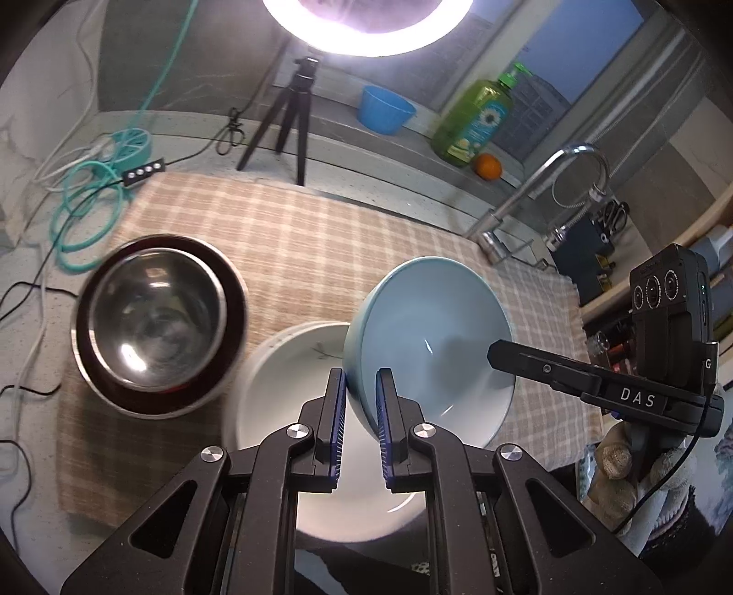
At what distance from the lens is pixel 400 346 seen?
0.511 feet

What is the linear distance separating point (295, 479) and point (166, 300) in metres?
0.196

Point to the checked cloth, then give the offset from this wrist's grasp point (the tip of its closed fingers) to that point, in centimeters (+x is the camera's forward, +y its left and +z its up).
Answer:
(320, 247), offset (20.6, 5.0, 10.3)

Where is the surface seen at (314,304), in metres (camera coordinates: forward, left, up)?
(0.296, 0.050, -0.001)

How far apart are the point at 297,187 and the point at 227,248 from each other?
0.188 metres

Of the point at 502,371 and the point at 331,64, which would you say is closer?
the point at 502,371

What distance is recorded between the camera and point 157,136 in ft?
1.148

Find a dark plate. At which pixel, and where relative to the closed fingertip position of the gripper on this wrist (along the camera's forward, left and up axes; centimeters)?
(227, 315), offset (5.3, 9.4, 2.7)

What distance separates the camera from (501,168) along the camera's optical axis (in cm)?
54.9

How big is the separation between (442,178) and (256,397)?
1.818 ft

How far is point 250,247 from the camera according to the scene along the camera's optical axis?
29.5 cm

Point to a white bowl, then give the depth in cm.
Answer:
(285,379), 21.3 cm

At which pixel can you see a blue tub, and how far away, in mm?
[385,110], 413 mm

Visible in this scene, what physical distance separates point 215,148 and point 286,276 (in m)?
0.317

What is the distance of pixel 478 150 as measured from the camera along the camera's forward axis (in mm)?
496

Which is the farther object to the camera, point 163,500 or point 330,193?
point 330,193

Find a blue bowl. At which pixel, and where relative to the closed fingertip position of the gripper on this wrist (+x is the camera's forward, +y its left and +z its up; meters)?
(429, 347), offset (0.035, -0.042, 0.009)

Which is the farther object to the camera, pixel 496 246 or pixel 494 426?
pixel 496 246

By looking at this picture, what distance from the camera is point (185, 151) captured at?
1.187 feet

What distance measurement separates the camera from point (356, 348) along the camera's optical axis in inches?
4.44

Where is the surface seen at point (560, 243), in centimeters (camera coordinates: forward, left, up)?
(49.7, -43.9, 13.4)

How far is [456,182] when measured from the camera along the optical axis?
555 mm

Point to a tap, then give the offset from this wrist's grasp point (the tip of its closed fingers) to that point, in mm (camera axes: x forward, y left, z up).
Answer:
(522, 197), offset (274, -279, 220)
